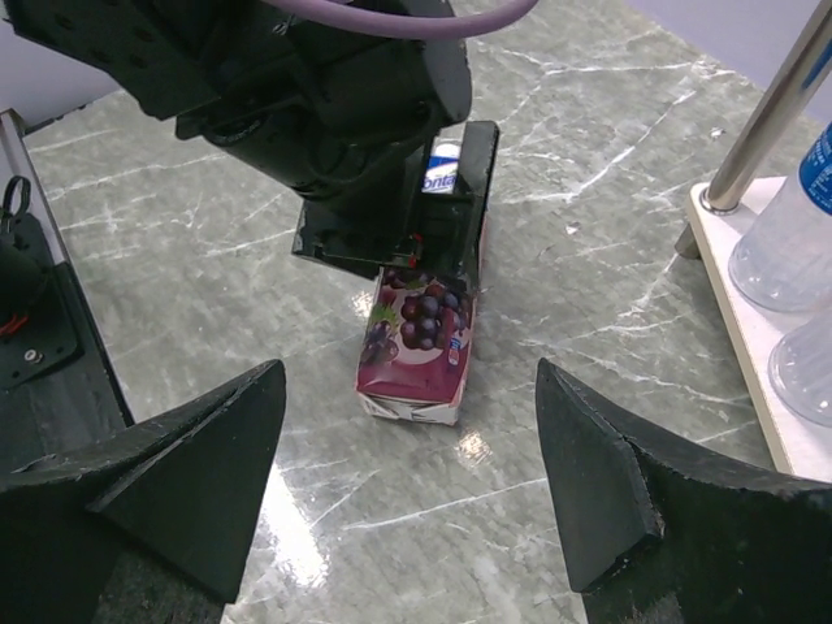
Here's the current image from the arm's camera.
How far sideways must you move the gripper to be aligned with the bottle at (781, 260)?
The arm's lateral step to align the jaws with the bottle at (781, 260) is 23.1 cm to the right.
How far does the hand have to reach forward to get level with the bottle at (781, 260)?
Moving straight along its axis, the tool tip reaches the level of the bottle at (781, 260) after 15.1 cm.
